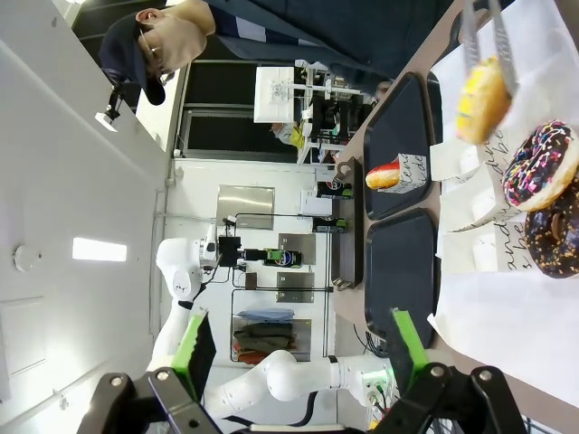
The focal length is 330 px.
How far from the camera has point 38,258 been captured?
70.13 inches

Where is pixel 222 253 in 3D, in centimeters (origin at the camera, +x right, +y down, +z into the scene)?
(-16.3, 6.9, 84.9)

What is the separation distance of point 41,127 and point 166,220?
8.169ft

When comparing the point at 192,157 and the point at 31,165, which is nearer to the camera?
the point at 31,165

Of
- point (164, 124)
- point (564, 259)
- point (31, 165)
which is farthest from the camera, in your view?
point (164, 124)

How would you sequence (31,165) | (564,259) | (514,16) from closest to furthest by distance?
(564,259), (514,16), (31,165)

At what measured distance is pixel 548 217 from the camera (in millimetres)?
208

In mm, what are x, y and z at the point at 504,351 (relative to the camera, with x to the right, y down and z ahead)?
(242, 136, 289)

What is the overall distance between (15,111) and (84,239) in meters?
1.245

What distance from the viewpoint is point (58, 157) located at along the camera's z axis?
76.01 inches

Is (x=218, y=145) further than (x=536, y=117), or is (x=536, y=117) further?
(x=218, y=145)

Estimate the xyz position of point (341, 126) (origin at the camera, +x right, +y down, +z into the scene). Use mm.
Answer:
(508, -904, 2827)

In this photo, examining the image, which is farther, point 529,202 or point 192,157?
point 192,157

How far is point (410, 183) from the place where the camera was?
1.720 ft

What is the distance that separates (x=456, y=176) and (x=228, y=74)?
428.2 cm

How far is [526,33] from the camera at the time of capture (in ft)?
0.787

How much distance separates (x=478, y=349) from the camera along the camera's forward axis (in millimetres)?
331

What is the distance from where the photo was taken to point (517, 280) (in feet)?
0.929

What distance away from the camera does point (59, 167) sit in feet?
6.449

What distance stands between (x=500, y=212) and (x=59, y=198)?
2535 millimetres

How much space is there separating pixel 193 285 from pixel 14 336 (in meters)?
1.677

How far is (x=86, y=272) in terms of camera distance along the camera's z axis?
2.405m

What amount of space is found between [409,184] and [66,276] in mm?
2490
